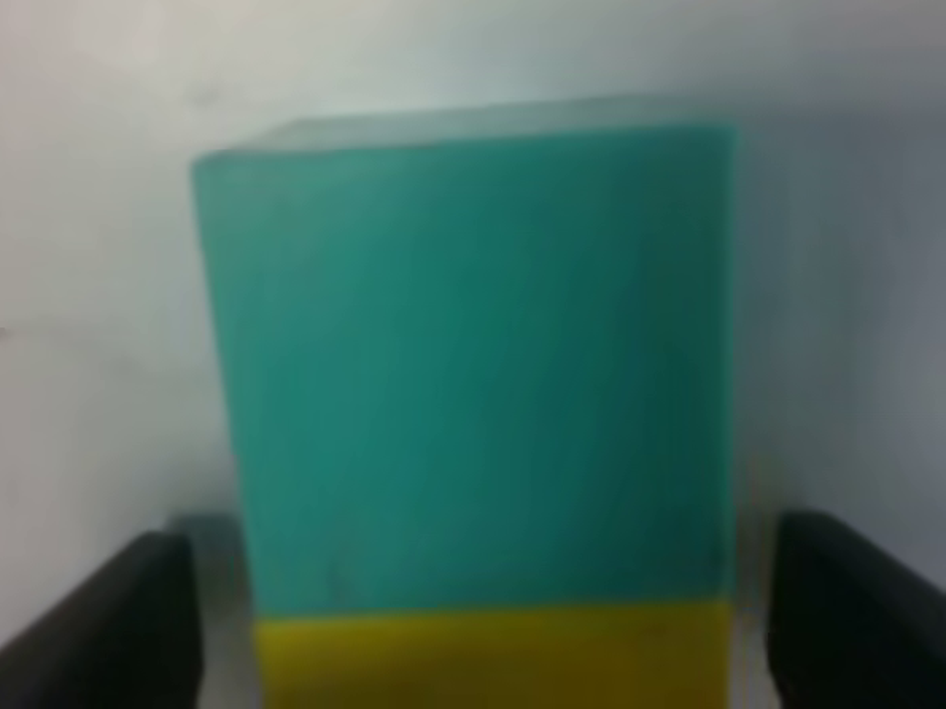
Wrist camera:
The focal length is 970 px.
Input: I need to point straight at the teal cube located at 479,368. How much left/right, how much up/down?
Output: right by 0.0 cm, then up by 3.7 cm
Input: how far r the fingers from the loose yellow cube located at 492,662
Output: ~2.4 cm
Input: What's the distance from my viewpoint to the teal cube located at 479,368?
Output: ~8.8 cm
